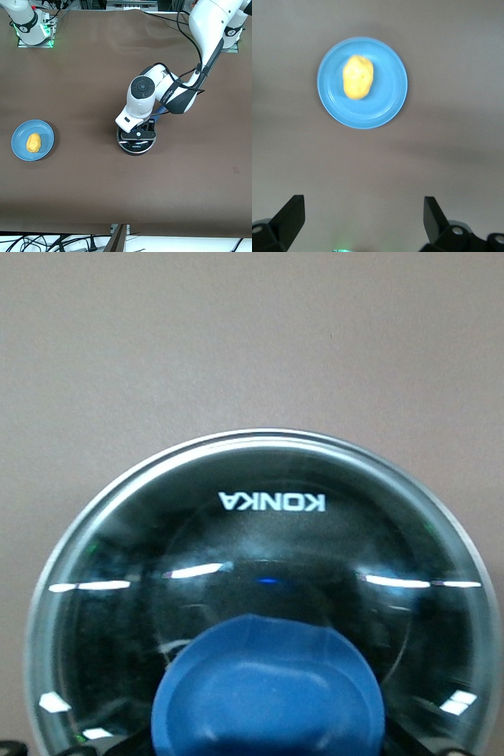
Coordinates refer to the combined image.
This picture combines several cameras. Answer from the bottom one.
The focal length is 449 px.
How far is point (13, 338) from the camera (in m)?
0.251
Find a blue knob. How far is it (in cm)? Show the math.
Position in the image: (267, 707)
Edge pixels: (153, 710), (383, 710)
Span in pixels = 383 - 153 = 230 px
True span ≈ 6.5 cm
Distance from the camera = focal length * true span / span in pixels = 449 * 6.5 / 230 = 12.7 cm
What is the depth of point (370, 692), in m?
0.130
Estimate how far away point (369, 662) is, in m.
0.181
